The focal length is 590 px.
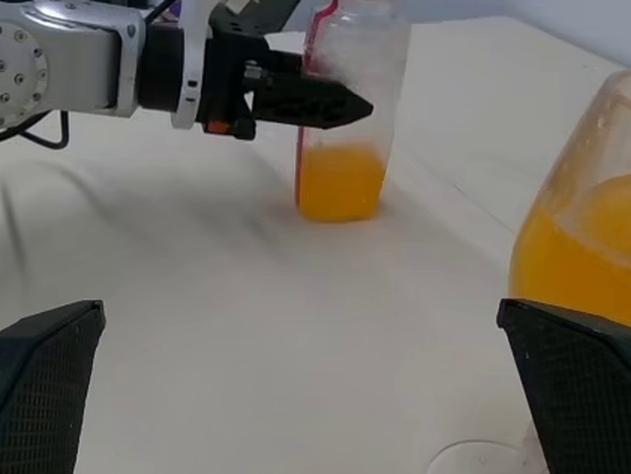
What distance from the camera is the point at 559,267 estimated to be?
0.17 meters

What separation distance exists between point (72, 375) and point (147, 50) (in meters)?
0.29

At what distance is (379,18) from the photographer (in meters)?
0.34

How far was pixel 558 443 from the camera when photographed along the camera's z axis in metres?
0.09

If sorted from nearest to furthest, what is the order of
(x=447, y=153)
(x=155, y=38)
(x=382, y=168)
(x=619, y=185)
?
1. (x=619, y=185)
2. (x=155, y=38)
3. (x=382, y=168)
4. (x=447, y=153)

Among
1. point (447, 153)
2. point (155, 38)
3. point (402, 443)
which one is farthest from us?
point (447, 153)

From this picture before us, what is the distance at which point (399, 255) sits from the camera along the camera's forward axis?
0.39 metres

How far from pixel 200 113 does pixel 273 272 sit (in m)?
0.11

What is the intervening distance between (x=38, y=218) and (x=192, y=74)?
14.5 cm

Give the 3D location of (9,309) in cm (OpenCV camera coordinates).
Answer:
(-16.9, 4.0, 30.7)

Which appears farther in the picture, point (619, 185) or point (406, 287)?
point (406, 287)

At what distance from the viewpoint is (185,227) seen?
0.39 meters

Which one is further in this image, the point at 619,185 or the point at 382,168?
the point at 382,168

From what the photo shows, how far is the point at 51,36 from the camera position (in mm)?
308

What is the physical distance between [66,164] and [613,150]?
38.6cm

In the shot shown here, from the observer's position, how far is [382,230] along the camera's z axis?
1.349 ft

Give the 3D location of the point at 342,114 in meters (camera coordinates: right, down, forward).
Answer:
(0.016, -0.074, 0.367)

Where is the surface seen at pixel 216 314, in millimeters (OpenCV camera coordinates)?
(-55, 43, 325)

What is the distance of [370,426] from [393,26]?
8.65 inches

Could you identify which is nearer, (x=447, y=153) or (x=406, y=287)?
(x=406, y=287)

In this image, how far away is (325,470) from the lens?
0.831 feet

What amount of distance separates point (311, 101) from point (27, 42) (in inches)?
6.37

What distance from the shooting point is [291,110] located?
1.193 feet
